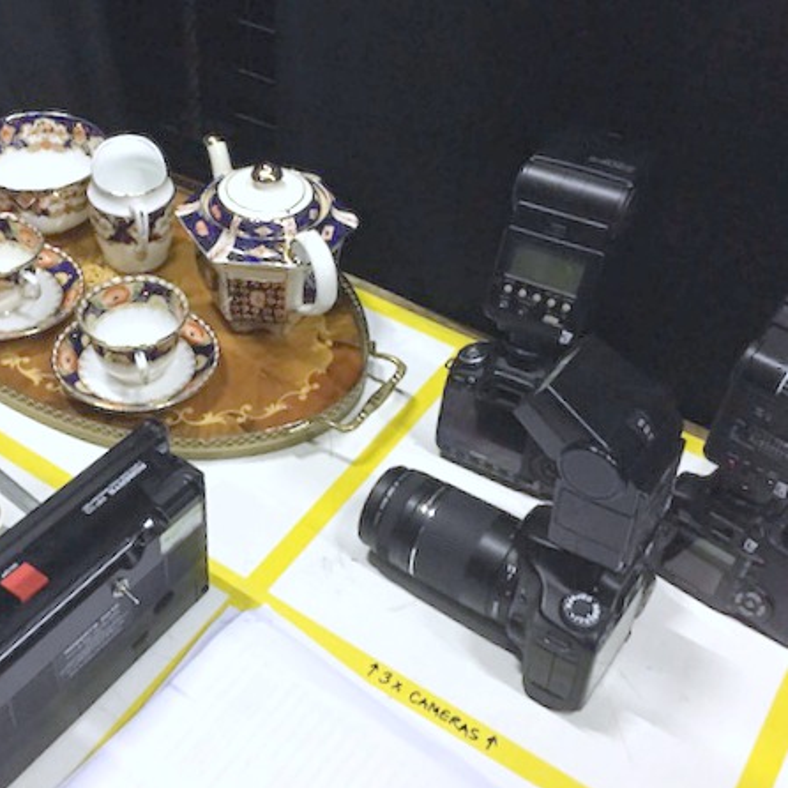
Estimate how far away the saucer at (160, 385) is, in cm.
86.6
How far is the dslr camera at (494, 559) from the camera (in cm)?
64.6
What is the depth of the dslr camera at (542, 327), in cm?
73.6
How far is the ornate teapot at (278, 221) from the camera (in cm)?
85.6
